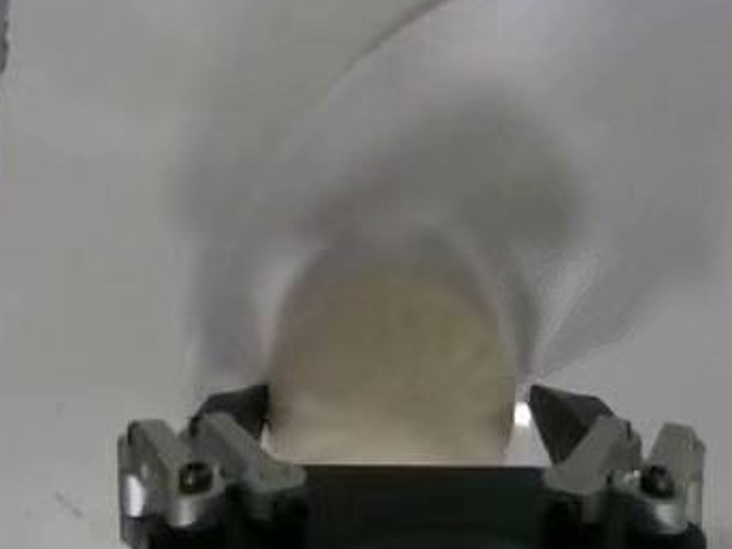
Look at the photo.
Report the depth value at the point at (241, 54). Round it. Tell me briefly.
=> Roughly 0.24 metres.
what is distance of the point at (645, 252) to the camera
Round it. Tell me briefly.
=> I'd say 0.24 metres.
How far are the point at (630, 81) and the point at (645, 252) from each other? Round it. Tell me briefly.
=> Looks like 0.06 metres.
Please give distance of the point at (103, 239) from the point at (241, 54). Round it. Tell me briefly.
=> Roughly 0.08 metres.
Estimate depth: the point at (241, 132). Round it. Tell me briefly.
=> Close to 0.24 metres.
